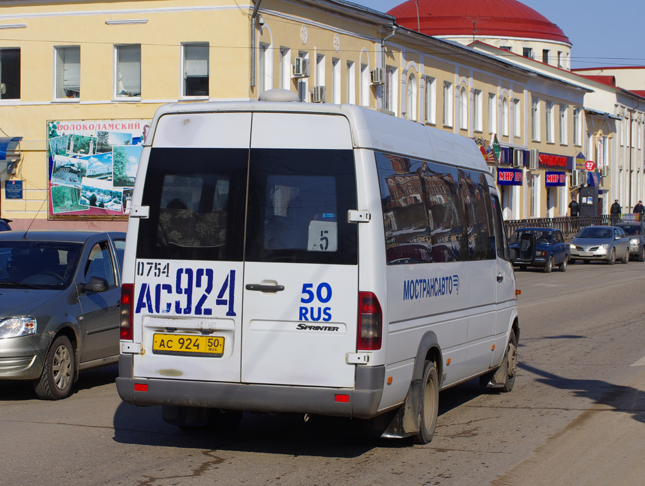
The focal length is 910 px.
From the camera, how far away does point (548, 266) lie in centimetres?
3161

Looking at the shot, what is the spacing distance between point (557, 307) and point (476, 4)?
51.9m

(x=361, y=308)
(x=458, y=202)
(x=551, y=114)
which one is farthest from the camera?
(x=551, y=114)

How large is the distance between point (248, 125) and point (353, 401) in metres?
2.10

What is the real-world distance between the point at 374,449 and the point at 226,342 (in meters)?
1.58

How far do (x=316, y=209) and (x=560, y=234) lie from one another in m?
28.6

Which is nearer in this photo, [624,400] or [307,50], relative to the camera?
[624,400]

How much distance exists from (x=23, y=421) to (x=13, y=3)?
26.5 meters

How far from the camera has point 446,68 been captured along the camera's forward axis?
138 feet

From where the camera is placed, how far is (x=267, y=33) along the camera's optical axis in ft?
97.5

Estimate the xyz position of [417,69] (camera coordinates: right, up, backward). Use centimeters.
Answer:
(413, 754, -3947)

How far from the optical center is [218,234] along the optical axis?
645cm

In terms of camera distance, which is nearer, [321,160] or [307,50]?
[321,160]

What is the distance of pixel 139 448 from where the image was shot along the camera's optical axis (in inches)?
274

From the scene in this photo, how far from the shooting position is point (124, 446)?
699 cm

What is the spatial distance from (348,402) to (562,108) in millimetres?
53484

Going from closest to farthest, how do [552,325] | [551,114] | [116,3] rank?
[552,325] → [116,3] → [551,114]

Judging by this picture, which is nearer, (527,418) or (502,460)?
(502,460)

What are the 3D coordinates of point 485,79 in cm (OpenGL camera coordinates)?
(831, 834, -4622)

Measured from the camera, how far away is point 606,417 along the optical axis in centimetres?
834

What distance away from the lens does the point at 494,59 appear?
1811 inches

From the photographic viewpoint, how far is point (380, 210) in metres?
6.33

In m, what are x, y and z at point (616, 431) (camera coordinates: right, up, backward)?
(2.51, -1.61, -7.73)
